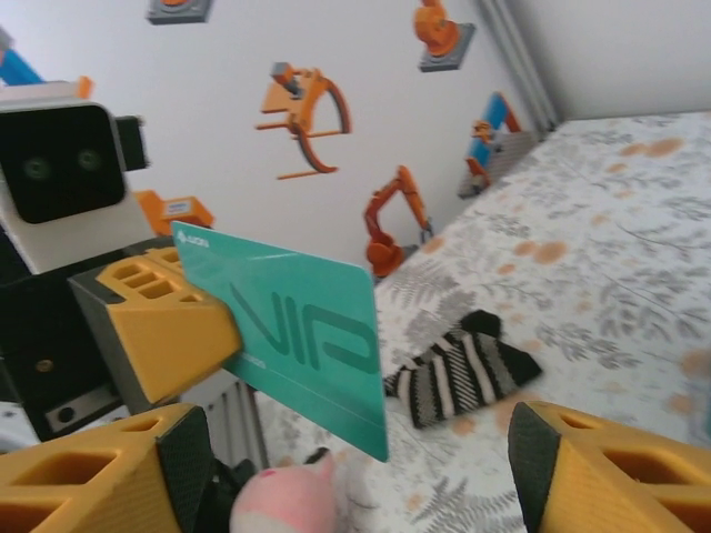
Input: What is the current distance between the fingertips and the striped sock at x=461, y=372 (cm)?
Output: 38
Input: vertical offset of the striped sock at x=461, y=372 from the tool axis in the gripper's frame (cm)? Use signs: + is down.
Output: 23
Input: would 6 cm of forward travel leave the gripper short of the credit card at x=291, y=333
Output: no
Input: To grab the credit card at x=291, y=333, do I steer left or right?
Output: left
